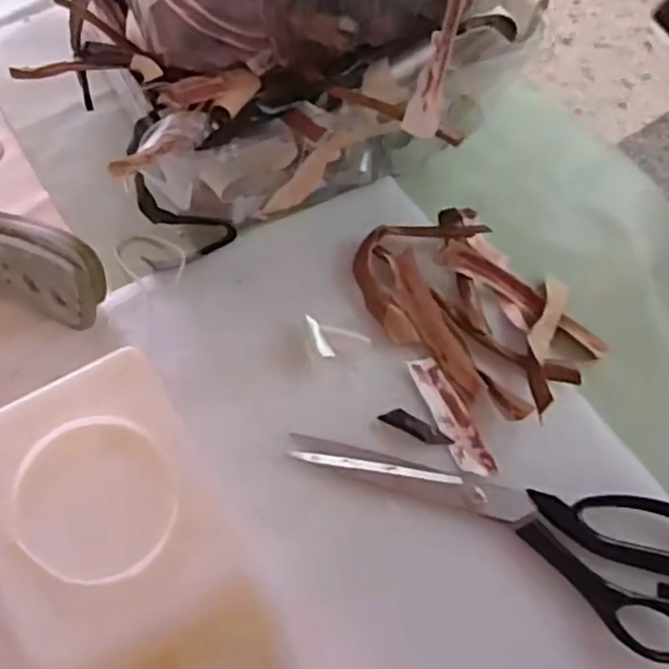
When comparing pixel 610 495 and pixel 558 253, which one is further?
pixel 558 253

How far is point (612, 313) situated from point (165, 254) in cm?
28.7

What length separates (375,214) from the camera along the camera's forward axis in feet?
1.667

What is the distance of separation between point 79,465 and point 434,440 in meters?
0.215

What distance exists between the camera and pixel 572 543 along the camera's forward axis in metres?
0.417

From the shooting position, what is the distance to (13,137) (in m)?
0.510

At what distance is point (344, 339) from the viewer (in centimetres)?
45.3

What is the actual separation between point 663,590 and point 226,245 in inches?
12.08

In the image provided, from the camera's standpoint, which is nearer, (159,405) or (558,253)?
(159,405)

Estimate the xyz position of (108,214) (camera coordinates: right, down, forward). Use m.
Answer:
(-0.162, -0.085, 0.487)

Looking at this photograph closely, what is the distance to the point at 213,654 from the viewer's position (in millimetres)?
342

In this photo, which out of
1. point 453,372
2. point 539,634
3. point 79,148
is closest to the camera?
point 539,634

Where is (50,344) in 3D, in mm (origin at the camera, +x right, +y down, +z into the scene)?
(-178, 6, 423)

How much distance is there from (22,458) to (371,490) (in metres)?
0.201

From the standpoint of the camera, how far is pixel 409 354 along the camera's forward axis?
0.457 m

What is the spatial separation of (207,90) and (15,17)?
0.308m

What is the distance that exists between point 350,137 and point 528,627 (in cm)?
29.2

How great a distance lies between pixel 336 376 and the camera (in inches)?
17.49

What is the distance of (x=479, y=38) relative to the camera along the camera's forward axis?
0.461 metres

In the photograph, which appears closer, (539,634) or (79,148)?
(539,634)

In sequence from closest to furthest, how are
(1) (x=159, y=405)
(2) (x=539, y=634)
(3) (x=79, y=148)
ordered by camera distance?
(1) (x=159, y=405) → (2) (x=539, y=634) → (3) (x=79, y=148)

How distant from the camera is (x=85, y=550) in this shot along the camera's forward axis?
0.892 ft

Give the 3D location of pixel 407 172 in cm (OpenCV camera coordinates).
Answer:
(4.6, -11.8, 54.0)
